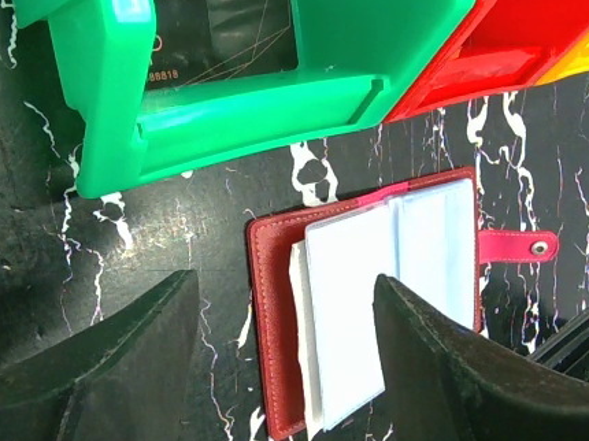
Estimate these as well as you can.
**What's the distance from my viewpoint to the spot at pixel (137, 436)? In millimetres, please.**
roughly 93 mm

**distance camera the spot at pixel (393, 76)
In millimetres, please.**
roughly 191 mm

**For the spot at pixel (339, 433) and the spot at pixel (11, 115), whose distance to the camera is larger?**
the spot at pixel (339, 433)

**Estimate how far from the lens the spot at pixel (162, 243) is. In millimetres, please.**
roughly 200 mm

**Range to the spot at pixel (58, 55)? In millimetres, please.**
roughly 159 mm

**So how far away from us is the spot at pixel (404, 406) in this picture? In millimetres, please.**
roughly 111 mm

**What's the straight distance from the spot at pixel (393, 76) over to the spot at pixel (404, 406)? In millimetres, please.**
roughly 121 mm

